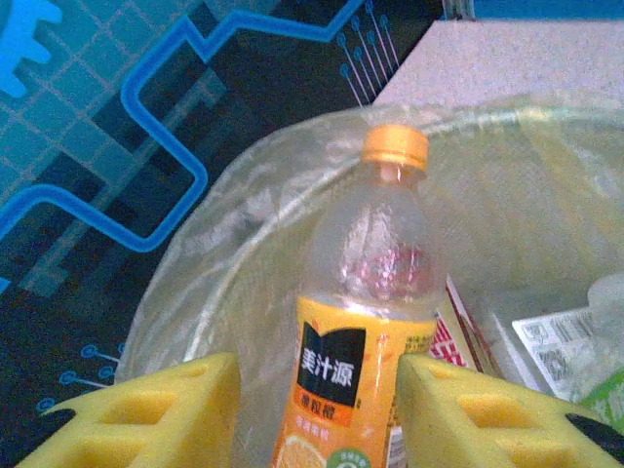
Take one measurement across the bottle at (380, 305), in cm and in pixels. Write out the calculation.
Real span ~ 5.6 cm
Endpoints: (302, 289), (433, 316)
Span in the image = sqrt((433 - 302)**2 + (316 - 289)**2) = 134 px
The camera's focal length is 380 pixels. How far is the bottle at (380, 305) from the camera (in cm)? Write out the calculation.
Depth = focal length * real span / span in the image = 380 * 5.6 / 134 = 15.9 cm
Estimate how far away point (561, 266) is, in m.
0.230
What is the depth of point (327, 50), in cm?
54.1
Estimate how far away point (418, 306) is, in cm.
15.5
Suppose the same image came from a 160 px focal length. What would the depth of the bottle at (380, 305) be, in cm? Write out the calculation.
Depth = focal length * real span / span in the image = 160 * 5.6 / 134 = 6.7 cm
